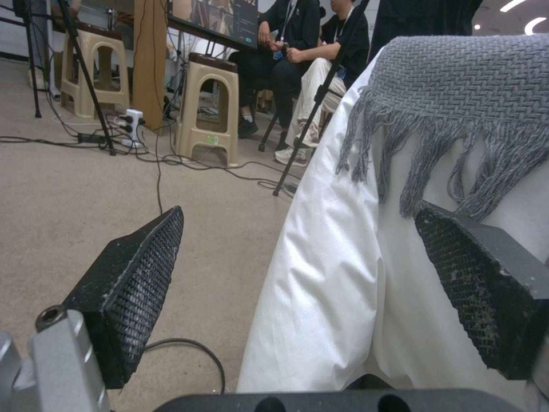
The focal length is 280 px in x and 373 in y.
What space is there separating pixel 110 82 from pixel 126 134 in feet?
2.259

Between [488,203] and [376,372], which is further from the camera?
[376,372]

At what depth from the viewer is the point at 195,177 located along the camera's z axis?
149.1 centimetres

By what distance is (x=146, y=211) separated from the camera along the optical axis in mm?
1056

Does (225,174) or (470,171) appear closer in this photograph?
(470,171)

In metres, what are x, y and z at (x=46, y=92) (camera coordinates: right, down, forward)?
(-1.708, -0.634, 2.036)

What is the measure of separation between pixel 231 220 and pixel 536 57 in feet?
3.438

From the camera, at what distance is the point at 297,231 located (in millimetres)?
361

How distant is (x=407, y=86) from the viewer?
0.345 meters

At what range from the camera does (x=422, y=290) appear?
1.127 feet

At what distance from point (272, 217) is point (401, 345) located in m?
0.970

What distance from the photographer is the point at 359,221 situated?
35.2 cm

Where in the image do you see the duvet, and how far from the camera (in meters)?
(331, 274), 0.344 meters

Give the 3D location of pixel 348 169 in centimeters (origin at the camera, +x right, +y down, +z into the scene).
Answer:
(9.4, -3.5, 35.8)

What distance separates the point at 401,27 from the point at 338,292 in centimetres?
87.4

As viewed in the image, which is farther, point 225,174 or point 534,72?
point 225,174

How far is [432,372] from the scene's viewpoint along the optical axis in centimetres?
35.4

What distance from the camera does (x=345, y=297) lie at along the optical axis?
1.137ft
